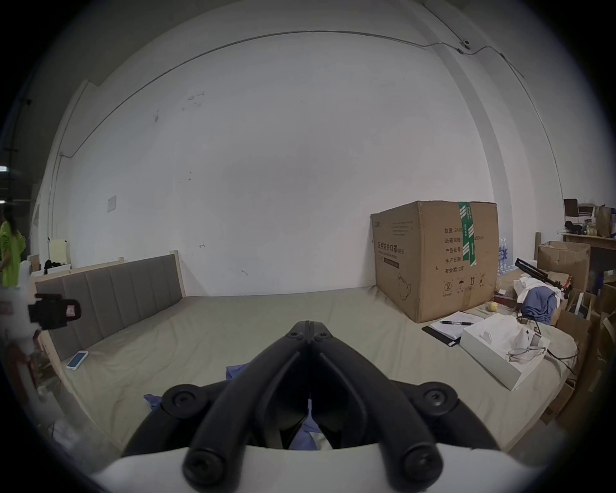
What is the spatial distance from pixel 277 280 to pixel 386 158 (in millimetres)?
1187

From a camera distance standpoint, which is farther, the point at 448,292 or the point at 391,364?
the point at 448,292

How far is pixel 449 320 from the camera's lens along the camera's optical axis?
553 mm

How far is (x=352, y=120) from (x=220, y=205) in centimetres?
117.1

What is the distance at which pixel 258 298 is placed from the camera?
114.7 centimetres

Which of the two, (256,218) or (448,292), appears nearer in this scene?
(448,292)

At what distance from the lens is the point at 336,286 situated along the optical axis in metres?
1.24

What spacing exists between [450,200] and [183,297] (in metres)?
2.32

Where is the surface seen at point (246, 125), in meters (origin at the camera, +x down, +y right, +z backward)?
(-0.946, -0.478, -1.167)

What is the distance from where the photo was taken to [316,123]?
1150 mm

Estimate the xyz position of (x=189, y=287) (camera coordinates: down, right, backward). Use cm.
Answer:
(33.2, -98.0, -128.3)

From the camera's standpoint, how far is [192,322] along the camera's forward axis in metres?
0.79

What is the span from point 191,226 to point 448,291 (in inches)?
66.07

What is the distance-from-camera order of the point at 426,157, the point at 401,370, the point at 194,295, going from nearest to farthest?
the point at 401,370, the point at 426,157, the point at 194,295

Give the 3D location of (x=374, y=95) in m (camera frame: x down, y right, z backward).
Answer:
(-1.254, 0.557, -1.102)

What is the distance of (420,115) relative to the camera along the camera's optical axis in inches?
43.12

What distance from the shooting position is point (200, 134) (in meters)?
1.18

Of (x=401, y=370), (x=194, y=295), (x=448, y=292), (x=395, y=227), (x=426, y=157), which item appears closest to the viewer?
(x=401, y=370)

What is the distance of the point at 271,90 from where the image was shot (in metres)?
1.13

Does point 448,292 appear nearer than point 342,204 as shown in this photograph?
Yes

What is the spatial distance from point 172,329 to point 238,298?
0.52 m

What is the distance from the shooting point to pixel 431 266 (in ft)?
1.99

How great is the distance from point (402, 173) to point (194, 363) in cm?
159.3
